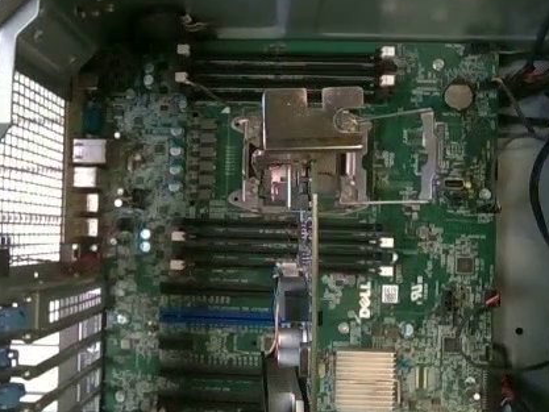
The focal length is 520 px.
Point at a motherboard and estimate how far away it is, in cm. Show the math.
Location: (232, 137)
Endpoints: (100, 256), (494, 256)
Apparent size = 494 - 100 = 394 px
Physical size: about 29.1 cm
Depth = focal length * physical size / apparent size = 520 * 29.1 / 394 = 38.4 cm
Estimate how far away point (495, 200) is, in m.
0.375
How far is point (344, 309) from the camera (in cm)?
38.1
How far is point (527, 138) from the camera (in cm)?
37.8
